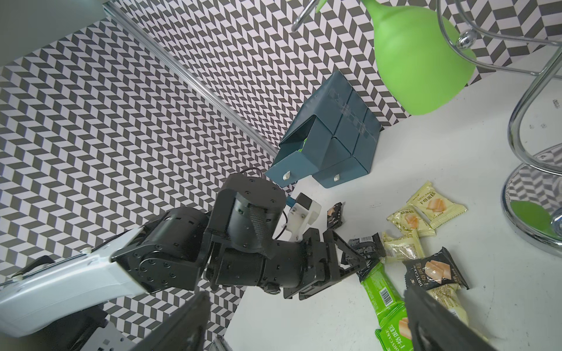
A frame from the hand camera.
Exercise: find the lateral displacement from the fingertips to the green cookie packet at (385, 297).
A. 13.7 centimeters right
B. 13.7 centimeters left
A
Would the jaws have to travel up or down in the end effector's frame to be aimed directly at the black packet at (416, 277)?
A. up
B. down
B
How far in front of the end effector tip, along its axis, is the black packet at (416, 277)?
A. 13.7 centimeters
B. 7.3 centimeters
A
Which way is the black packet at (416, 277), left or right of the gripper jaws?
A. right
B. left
A
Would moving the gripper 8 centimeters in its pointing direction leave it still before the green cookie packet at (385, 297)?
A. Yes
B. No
A
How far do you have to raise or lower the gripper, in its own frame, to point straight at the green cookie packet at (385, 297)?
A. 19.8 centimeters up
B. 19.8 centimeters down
B
